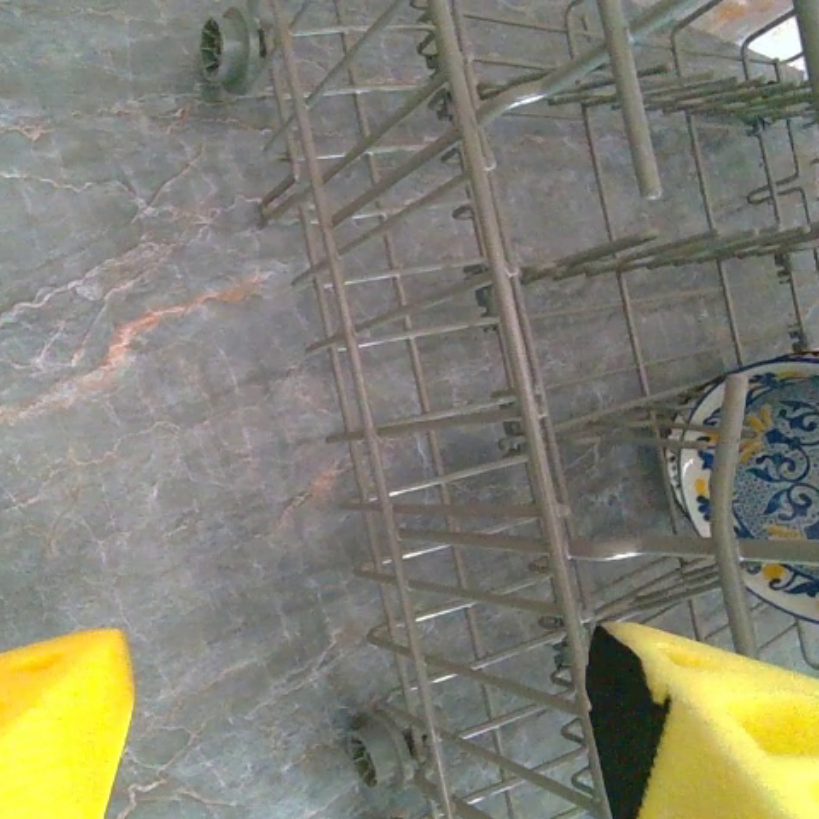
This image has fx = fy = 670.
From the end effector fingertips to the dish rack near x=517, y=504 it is 31 cm.
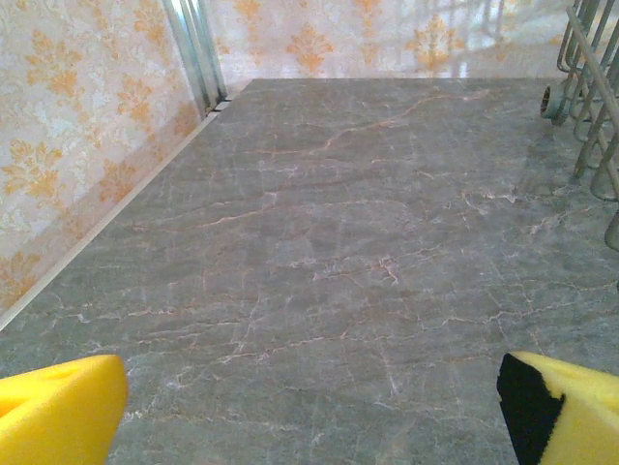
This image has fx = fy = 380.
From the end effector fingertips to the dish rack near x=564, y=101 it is 33 cm.
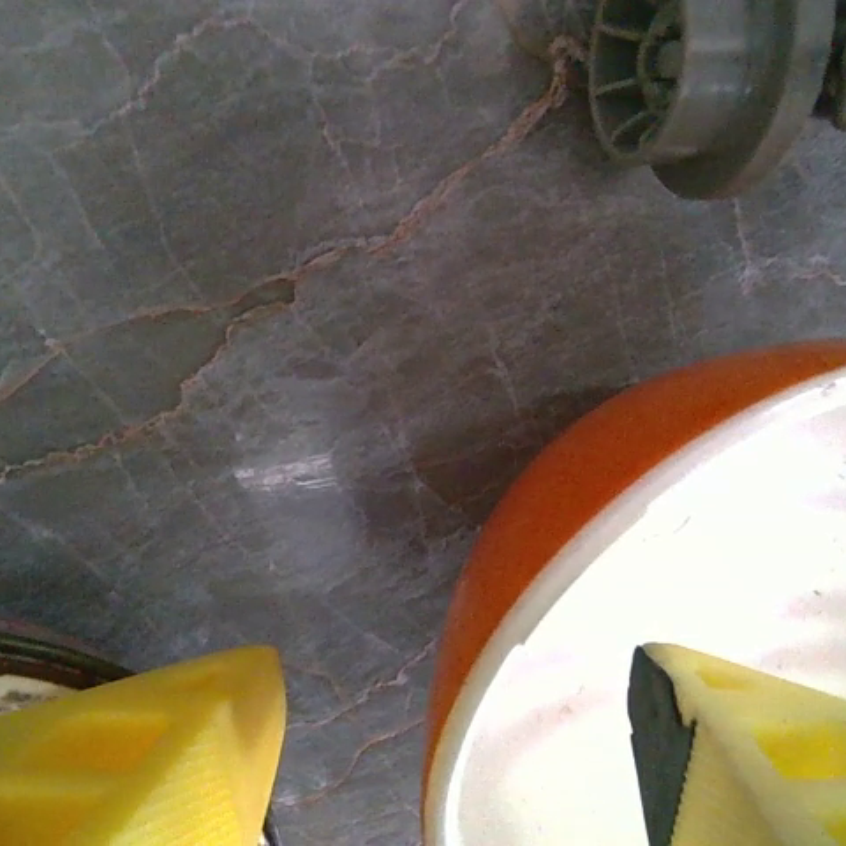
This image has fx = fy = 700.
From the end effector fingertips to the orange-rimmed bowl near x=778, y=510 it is 8 cm.
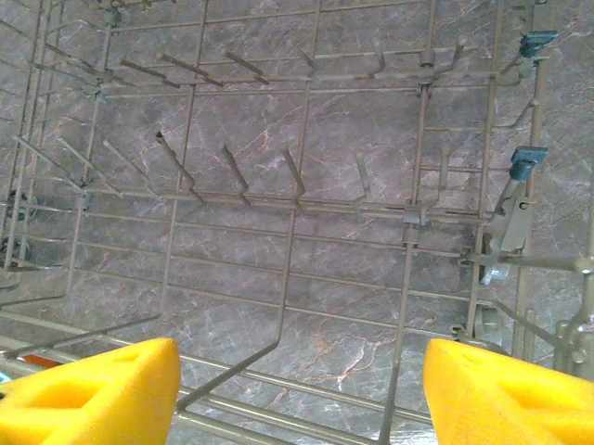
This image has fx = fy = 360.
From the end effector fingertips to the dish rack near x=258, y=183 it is 25 cm.
